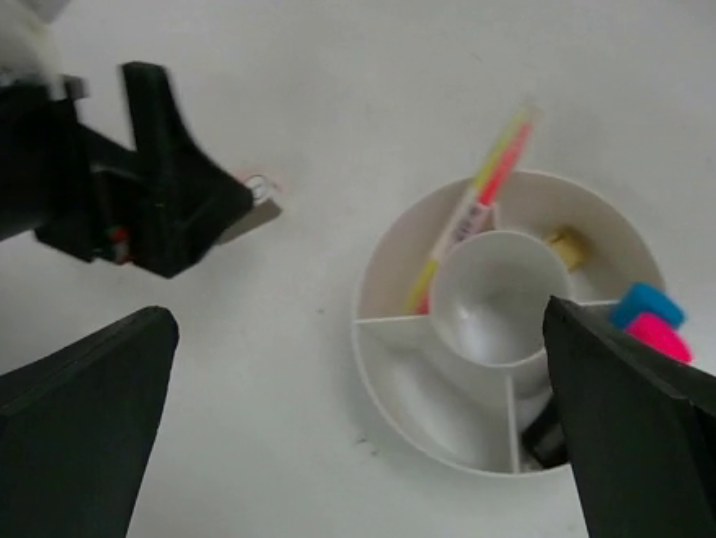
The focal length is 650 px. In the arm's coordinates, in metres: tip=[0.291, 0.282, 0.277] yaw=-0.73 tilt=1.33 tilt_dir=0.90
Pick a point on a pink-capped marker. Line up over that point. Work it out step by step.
Pink-capped marker: pixel (651, 326)
Going straight down, the gripper lands at: (470, 442)
Error right in the picture ~ 0.085 m
Error up in the picture ~ 0.031 m
Picture right, in the arm's axes = (cos(yaw), sin(yaw)) = (cos(-0.73), sin(-0.73)) = (0.745, -0.667)
Picture up, in the arm's axes = (-sin(yaw), cos(yaw)) = (0.667, 0.745)
Move = error right * picture right + error up * picture up = 0.085 * (0.745, -0.667) + 0.031 * (0.667, 0.745) = (0.084, -0.034) m
Target = tip + move = (0.291, 0.282) + (0.084, -0.034) = (0.375, 0.248) m
Distance to move = sqrt(0.084**2 + (-0.034)**2) = 0.091 m
Lined up already (within 0.02 m)? 0.091 >= 0.02, so no
